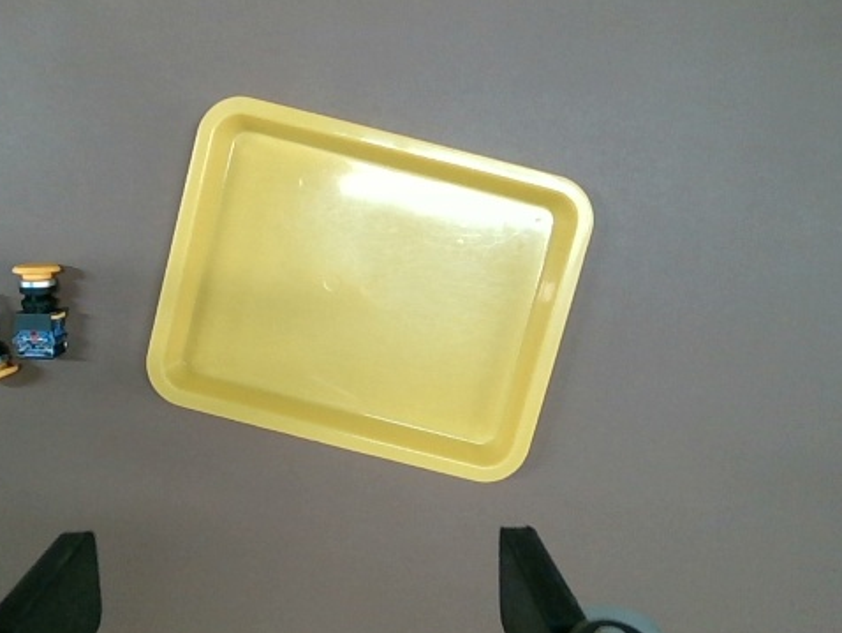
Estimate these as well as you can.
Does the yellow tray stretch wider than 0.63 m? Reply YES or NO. NO
